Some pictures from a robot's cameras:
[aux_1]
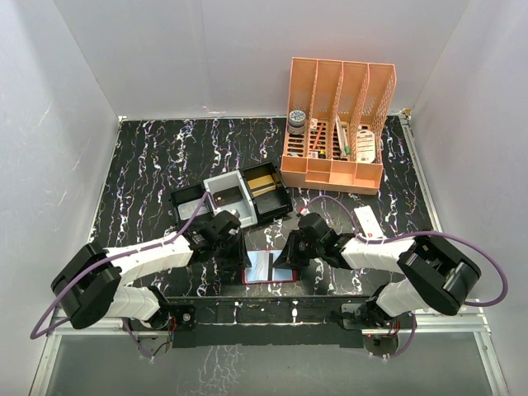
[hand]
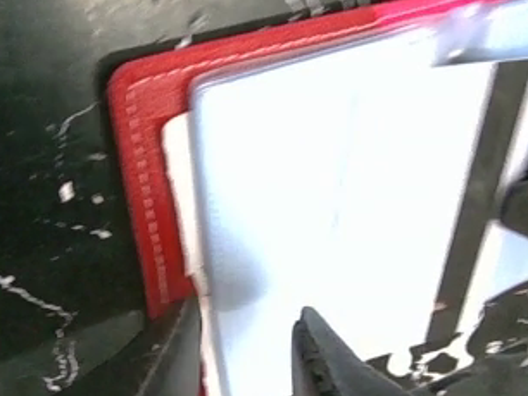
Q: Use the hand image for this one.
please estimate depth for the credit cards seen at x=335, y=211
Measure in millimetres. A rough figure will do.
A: 158mm.
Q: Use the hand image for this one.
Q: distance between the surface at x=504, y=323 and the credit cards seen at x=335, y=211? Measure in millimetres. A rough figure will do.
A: 116mm.
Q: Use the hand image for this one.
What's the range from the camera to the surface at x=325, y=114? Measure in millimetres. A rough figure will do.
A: 144mm.
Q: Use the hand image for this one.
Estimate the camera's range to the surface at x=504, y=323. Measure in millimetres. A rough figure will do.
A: 241mm.
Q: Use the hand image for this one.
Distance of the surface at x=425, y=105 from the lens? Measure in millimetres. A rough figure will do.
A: 154mm.
